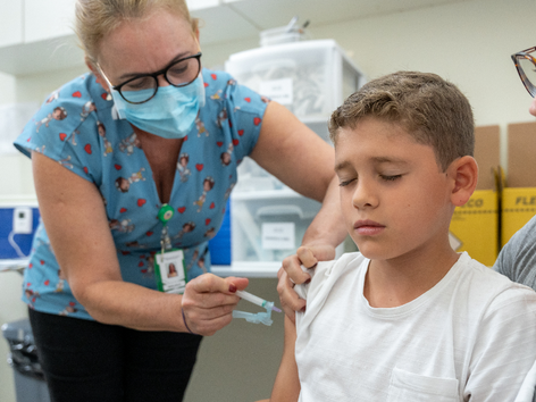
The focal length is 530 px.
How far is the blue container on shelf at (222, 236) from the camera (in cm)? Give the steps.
Opposite edges: (228, 199), (227, 265)
Real size ≈ 25.6 cm
Apparent size = √((228 − 227)² + (265 − 199)²) = 66 px
Depth = focal length × real size ÷ apparent size = 530 × 25.6 ÷ 66 = 205.6 cm
